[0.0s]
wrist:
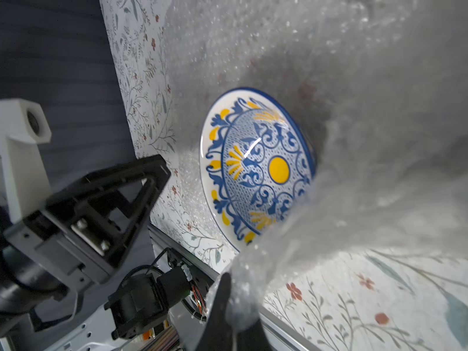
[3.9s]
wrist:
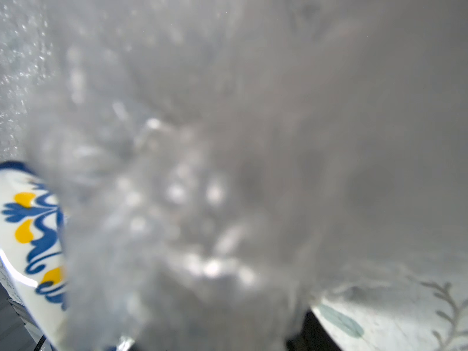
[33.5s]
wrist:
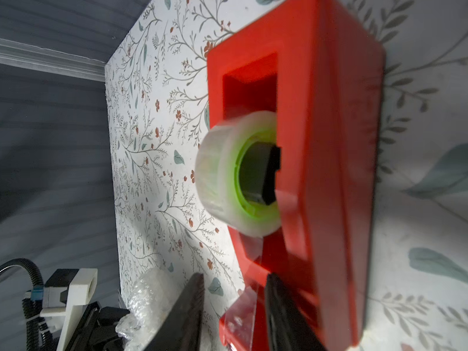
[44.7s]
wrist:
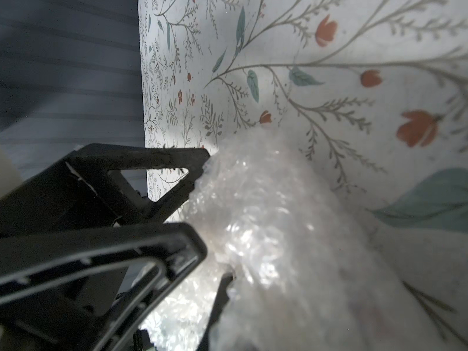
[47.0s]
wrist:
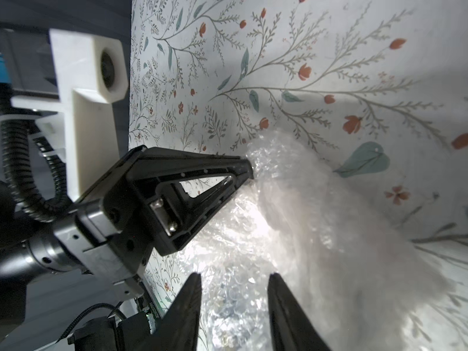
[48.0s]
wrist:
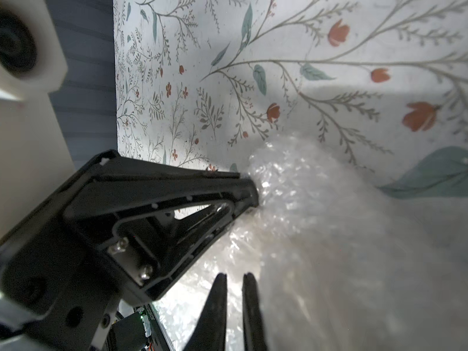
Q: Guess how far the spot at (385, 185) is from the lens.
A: 9.3 cm
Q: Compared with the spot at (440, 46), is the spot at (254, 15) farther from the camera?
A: yes
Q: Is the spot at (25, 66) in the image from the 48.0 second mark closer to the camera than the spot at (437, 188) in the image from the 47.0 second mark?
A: yes
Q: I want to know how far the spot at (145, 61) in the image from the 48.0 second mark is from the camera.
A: 30.4 cm
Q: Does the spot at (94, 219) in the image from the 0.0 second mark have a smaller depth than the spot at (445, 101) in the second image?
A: no
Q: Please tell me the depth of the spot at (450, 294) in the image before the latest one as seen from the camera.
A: 10.0 cm
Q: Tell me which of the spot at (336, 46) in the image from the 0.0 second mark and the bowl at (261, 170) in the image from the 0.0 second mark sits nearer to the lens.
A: the spot at (336, 46) in the image from the 0.0 second mark
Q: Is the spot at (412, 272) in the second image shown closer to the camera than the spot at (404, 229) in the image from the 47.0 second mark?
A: yes
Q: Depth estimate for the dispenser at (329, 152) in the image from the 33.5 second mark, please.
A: 7.0 cm
